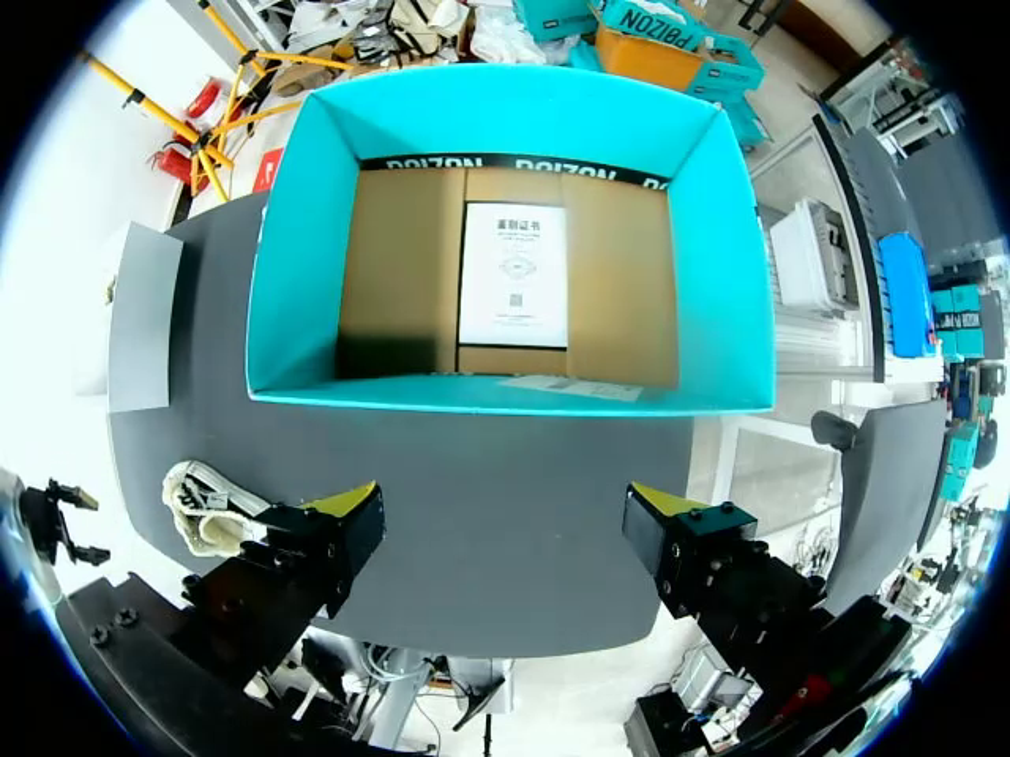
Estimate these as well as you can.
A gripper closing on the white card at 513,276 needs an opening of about 11.2 centimetres.
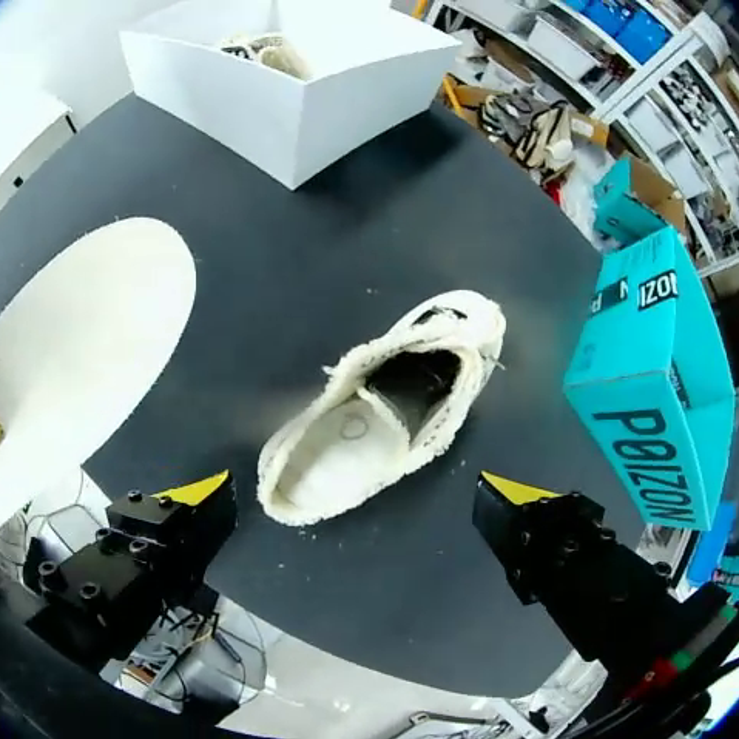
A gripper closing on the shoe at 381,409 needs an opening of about 8.5 centimetres.
